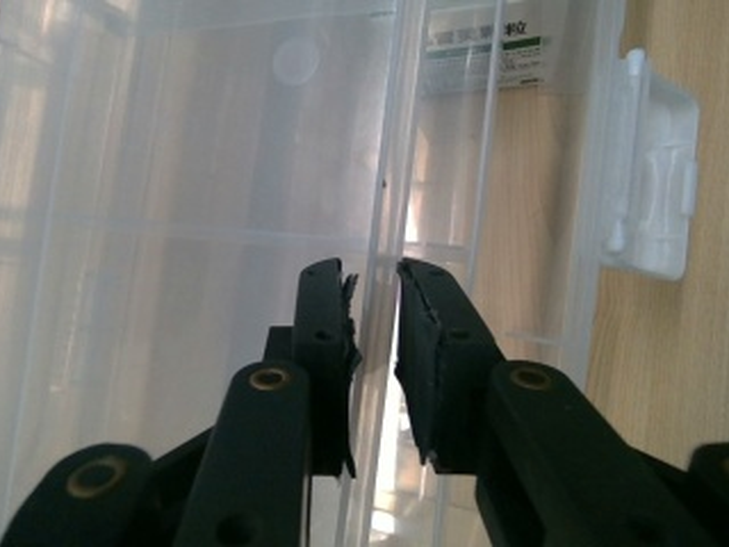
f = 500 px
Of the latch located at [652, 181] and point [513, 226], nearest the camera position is the latch located at [652, 181].
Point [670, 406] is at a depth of 0.232 m.
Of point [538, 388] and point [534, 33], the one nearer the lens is point [538, 388].
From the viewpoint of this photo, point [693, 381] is 0.230 m away.
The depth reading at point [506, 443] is 0.065 m.
